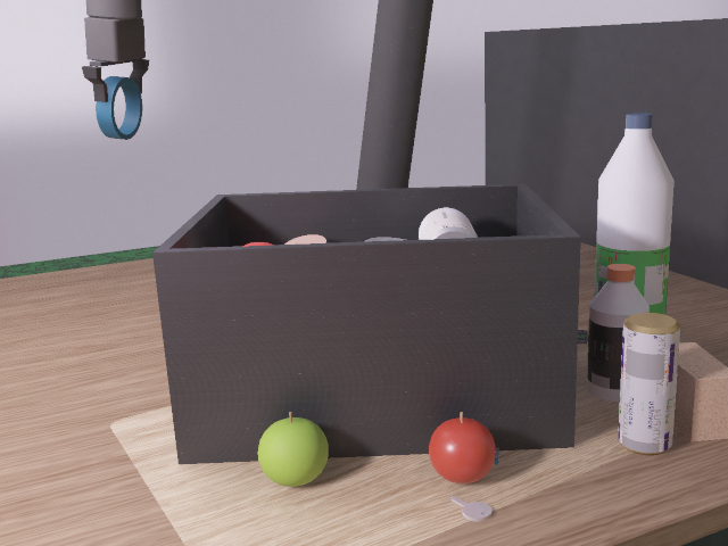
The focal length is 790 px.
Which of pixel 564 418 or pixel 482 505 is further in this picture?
pixel 564 418

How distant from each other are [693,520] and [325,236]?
1.833ft

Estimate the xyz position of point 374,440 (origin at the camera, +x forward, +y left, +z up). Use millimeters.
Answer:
(796, -11, -169)

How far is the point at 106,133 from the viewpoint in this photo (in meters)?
1.186

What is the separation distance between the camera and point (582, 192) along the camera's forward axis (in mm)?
1571

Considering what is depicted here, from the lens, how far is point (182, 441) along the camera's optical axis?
800 mm

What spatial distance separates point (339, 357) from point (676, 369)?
1.070 ft

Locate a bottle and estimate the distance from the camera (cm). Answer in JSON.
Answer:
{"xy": [610, 330], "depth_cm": 86.9}

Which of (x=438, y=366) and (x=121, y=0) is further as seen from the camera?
(x=121, y=0)

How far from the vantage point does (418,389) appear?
2.557 ft

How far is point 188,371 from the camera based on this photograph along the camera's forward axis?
779 mm

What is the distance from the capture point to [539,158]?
1690mm

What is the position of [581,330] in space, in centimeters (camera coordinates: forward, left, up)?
(111.1, -31.0, -8.2)

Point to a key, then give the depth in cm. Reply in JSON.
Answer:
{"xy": [474, 510], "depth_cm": 69.2}

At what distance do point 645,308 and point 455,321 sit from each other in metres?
0.252

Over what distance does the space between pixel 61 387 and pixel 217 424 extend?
1.050ft

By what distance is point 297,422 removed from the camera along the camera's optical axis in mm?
747

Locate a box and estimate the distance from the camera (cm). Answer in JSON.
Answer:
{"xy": [704, 395], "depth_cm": 77.6}

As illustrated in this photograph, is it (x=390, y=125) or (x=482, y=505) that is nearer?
(x=482, y=505)

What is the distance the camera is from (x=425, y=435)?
31.21 inches
